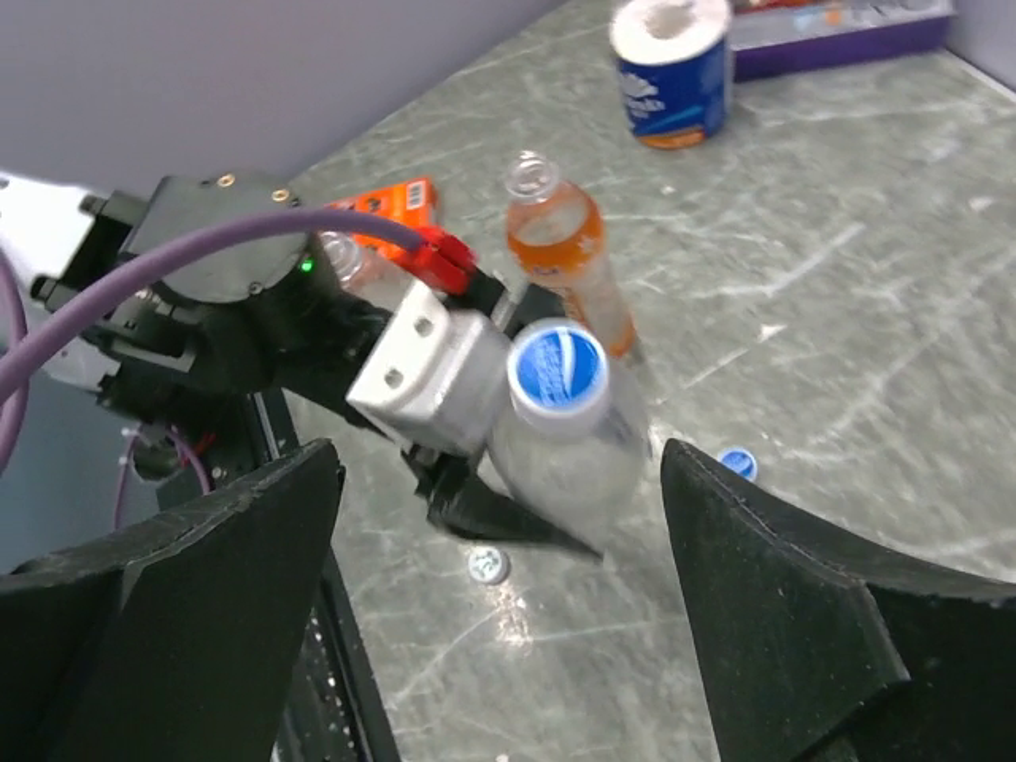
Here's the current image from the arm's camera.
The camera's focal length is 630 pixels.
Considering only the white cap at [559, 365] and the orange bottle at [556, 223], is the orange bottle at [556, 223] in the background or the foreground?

the background

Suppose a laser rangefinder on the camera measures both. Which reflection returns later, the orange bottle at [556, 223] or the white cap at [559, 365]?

the orange bottle

